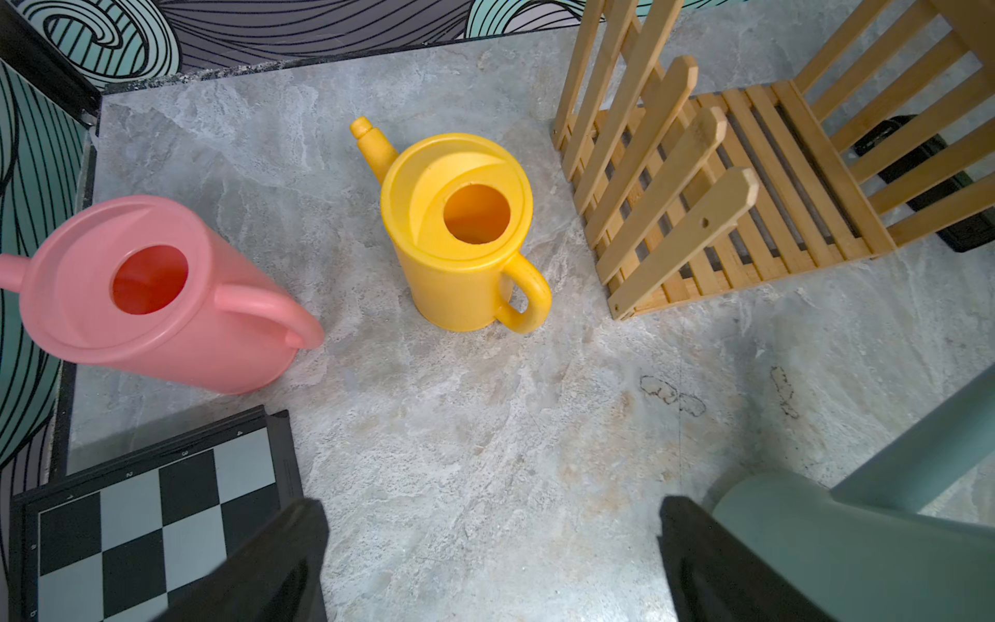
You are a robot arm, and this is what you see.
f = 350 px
wrist-cam TCP alignment to the pink watering can: Left 20.5cm / up 0.4cm
forward reach from the jaw tips to the yellow container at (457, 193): 16.5cm
end effector line-up move for the yellow container: Left 2.1cm / up 5.4cm
the pink watering can along-axis offset from the fingertips: 12.5cm
